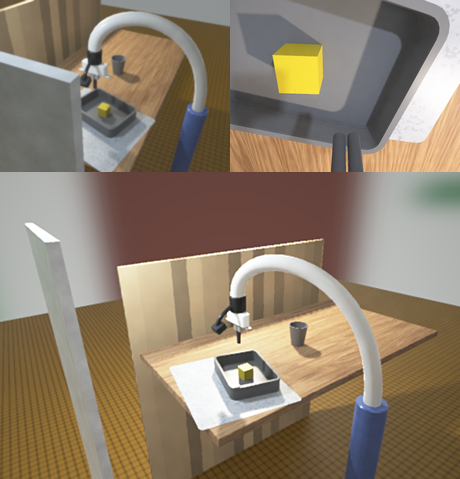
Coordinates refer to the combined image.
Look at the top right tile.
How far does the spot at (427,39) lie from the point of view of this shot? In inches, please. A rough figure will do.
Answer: It's 6 in away.
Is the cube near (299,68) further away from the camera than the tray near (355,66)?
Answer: nope
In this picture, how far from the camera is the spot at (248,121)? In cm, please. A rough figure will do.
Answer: The spot at (248,121) sits about 19 cm away.
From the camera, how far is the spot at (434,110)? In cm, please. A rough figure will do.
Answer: About 24 cm from the camera.
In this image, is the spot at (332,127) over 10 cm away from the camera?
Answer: yep
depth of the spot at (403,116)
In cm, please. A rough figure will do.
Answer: Depth: 24 cm.
